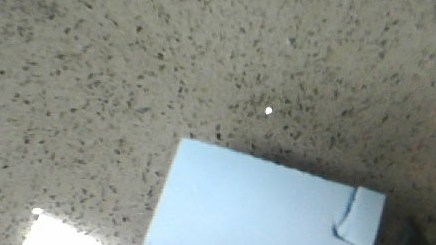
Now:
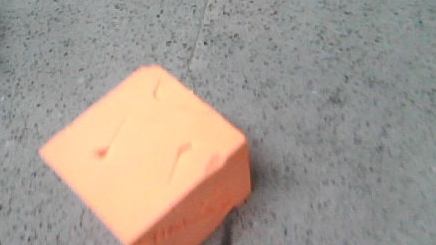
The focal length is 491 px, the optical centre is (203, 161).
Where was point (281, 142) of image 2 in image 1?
out of view
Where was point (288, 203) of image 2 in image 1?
out of view
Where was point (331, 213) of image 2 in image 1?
out of view
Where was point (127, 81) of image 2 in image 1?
out of view
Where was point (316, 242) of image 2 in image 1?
out of view
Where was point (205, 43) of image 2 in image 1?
out of view
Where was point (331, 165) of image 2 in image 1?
out of view
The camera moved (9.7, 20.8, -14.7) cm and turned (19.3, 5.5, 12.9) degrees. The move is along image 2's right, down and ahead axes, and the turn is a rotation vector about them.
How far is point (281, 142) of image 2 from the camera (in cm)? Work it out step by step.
Same point in image 1: out of view, so can't triangulate
Estimated depth ≈ 25.7 cm
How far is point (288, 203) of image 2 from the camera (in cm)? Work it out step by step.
Same point in image 1: out of view, so can't triangulate
Estimated depth ≈ 24.1 cm
